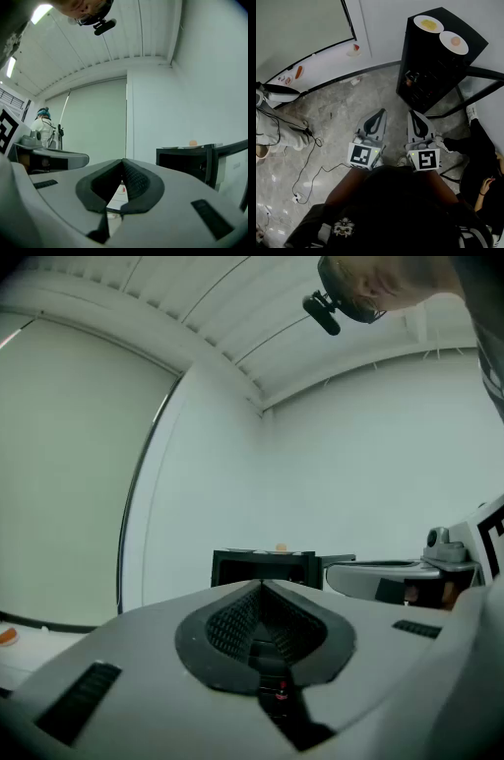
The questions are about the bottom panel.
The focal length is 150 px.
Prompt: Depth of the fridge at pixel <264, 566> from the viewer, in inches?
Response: 21.7 inches

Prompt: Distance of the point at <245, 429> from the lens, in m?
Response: 1.524 metres

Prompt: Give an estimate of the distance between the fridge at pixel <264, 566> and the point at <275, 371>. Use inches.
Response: 82.5 inches

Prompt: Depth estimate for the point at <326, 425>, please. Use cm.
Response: 123.9 centimetres

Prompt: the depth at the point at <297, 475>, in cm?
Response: 134.9 centimetres

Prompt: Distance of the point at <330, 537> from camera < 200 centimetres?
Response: yes

